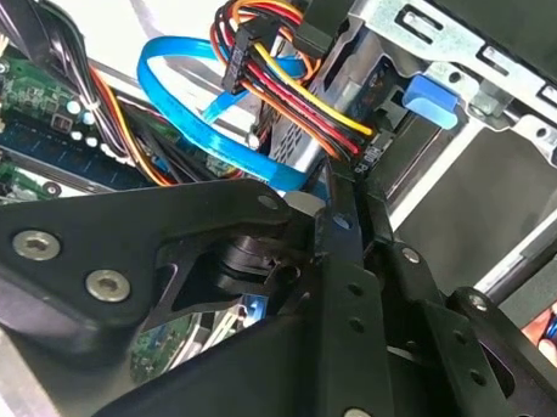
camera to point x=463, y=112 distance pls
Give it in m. 0.150 m
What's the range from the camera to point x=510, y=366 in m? 0.103 m
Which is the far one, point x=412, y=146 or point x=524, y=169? Point x=524, y=169
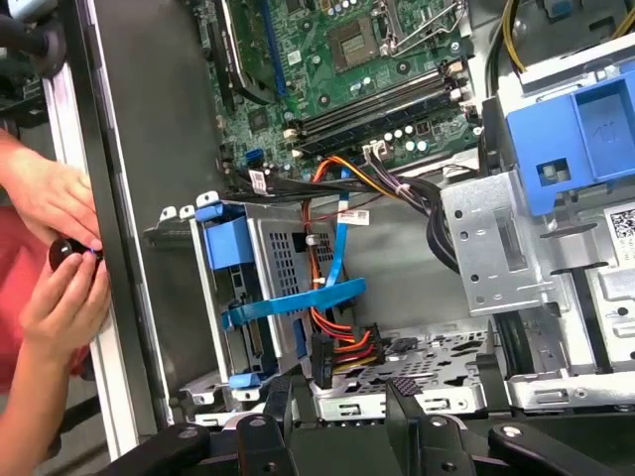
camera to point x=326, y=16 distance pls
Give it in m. 0.366 m
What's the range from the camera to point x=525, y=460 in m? 0.093 m
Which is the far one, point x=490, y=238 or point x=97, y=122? Point x=97, y=122
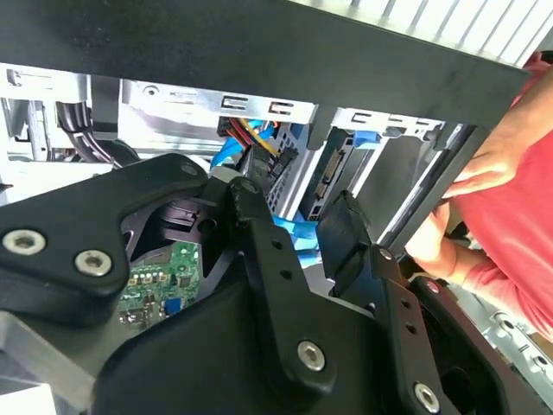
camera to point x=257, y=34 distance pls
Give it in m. 0.124 m
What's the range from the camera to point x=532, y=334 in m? 2.206 m
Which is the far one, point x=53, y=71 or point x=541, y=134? Point x=541, y=134
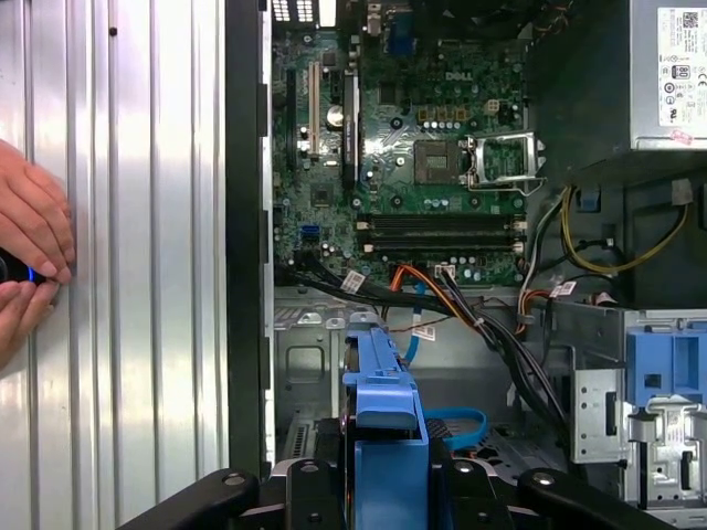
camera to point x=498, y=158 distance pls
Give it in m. 0.424 m
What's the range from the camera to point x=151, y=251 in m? 0.428 m
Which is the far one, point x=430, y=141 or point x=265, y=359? Point x=430, y=141
